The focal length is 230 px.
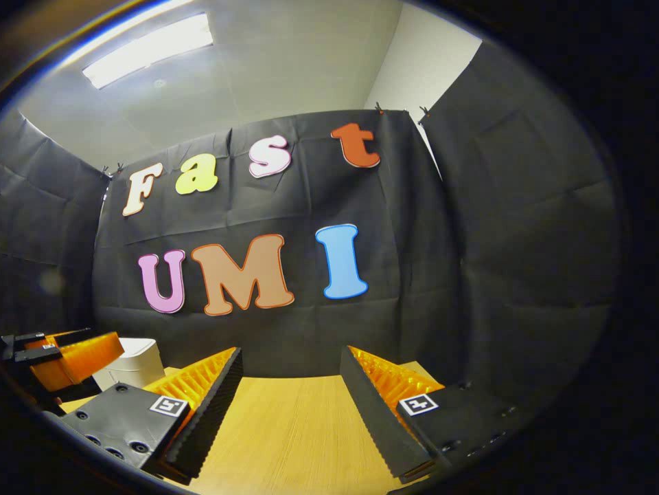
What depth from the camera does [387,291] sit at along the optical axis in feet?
2.524

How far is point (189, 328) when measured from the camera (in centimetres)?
72.8

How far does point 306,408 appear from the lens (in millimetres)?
513

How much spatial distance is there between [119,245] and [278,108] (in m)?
1.793

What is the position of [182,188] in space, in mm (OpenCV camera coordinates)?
(-673, -344, 875)

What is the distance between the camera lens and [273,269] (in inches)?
30.81

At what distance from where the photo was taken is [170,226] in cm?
82.7

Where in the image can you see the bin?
(132,365)

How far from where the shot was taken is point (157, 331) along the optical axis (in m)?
0.717

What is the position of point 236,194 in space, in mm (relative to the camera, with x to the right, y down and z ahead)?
(-372, -256, 859)

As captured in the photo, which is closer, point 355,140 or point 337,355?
point 337,355

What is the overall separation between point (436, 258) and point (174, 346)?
1.143 m

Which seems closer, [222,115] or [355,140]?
[355,140]

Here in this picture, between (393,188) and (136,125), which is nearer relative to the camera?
(393,188)

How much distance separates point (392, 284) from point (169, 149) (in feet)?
4.592

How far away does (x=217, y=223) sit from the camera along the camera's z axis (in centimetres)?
82.4

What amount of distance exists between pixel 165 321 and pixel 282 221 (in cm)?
70.3

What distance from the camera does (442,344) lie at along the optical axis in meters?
0.731
